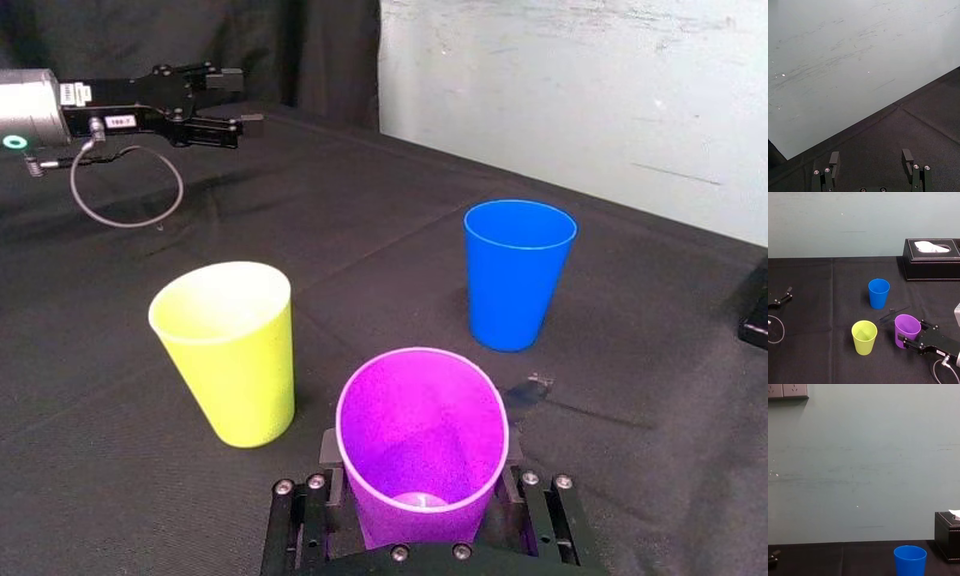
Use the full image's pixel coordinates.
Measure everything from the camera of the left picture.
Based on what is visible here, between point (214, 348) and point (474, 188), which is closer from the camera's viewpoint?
point (214, 348)

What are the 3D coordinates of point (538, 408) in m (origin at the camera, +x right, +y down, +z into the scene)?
(0.083, 0.063, 0.264)

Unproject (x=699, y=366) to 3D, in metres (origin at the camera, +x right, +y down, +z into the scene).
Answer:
(0.191, 0.044, 0.288)

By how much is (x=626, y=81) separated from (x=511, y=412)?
1.978 feet

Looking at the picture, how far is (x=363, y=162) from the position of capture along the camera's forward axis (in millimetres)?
595

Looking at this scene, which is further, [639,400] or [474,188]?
[474,188]

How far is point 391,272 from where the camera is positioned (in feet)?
1.260

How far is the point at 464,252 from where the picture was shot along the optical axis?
40.7 cm

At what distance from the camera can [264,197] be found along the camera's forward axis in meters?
0.515

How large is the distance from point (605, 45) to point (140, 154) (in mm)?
664

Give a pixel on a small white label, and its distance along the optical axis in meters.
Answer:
[119, 119], 0.372 meters

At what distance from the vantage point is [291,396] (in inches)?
9.84

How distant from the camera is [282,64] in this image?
0.875m

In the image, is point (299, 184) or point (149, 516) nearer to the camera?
point (149, 516)

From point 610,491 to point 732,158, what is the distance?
1.883ft

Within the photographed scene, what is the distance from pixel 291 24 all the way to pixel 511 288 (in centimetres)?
79.6

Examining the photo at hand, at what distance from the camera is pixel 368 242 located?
1.401 ft

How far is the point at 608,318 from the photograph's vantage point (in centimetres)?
33.0
